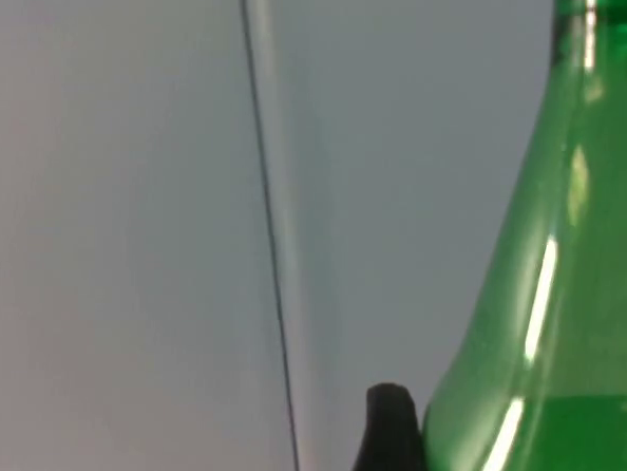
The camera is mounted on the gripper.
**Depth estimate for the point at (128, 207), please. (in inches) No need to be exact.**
I'd estimate 17 inches.

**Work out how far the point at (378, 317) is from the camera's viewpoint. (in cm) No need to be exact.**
39 centimeters.

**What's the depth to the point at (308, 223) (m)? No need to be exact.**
It's 0.39 meters away.

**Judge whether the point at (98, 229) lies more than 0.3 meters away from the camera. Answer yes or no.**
yes

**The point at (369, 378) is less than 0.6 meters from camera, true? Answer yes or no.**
yes

